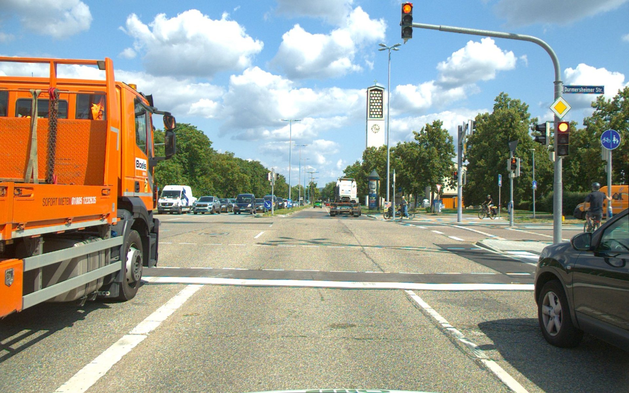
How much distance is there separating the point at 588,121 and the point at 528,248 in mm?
46248

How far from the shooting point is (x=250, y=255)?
1254 cm

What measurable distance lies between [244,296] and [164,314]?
1408mm

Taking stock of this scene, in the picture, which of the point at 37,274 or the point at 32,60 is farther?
the point at 32,60

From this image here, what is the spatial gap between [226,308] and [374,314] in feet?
6.25

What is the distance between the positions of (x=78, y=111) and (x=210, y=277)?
3484 mm

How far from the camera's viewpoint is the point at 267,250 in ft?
45.1

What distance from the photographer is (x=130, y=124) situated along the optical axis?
7.16 meters

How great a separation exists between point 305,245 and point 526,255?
232 inches

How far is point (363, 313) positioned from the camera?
6.75 meters

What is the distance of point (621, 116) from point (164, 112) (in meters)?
41.6

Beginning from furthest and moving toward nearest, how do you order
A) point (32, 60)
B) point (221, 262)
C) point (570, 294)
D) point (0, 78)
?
point (221, 262) → point (0, 78) → point (32, 60) → point (570, 294)

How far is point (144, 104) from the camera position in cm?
754

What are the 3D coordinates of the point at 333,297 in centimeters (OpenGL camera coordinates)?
(20, -144, -771)

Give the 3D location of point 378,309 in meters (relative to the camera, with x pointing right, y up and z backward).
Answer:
(0.78, -1.48, -7.03)

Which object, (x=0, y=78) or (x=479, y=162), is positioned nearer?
(x=0, y=78)

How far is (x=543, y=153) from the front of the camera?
200 ft

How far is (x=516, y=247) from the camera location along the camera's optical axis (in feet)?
49.0

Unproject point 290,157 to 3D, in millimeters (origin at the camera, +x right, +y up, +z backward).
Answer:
(-3431, 4030, -62389)

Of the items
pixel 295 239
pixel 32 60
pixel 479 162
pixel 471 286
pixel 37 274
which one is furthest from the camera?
pixel 479 162

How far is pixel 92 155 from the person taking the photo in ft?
21.1

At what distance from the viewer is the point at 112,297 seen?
6.84 meters

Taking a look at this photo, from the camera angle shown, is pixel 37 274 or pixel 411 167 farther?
pixel 411 167
